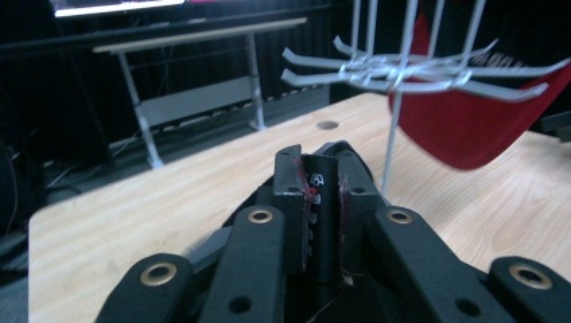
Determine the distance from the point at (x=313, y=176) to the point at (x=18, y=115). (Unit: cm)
208.6 cm
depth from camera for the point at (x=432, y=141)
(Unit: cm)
30.9 cm
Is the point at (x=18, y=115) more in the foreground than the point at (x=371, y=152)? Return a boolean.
false
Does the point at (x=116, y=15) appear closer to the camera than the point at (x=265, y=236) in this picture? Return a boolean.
false
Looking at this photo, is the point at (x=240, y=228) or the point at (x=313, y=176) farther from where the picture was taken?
the point at (x=313, y=176)
